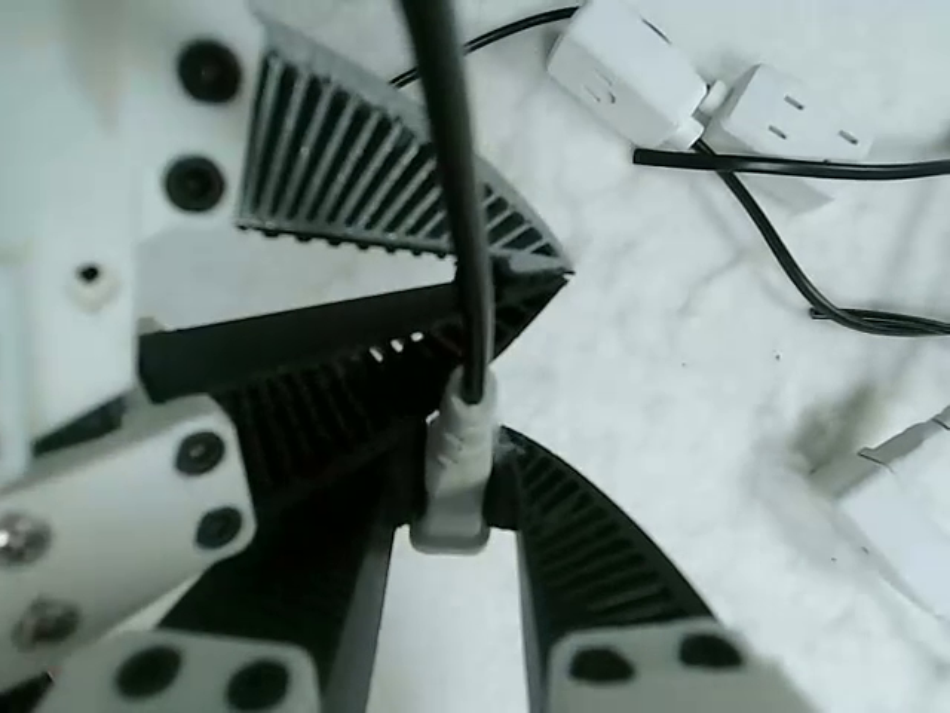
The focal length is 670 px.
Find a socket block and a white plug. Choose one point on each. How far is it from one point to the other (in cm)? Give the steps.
Socket block: at (624, 69), depth ≈ 21.6 cm
White plug: at (449, 511), depth ≈ 12.2 cm
Gap in the image plane ≈ 13.0 cm
Depth gap = 21.6 − 12.2 = 9.4 cm
Straight-line distance = √(gap in the image plane² + depth gap²) = √(13.0² + 9.4²) = 16.0 cm
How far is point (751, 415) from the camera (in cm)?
23.7
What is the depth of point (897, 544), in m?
0.22
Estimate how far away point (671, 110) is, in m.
0.22
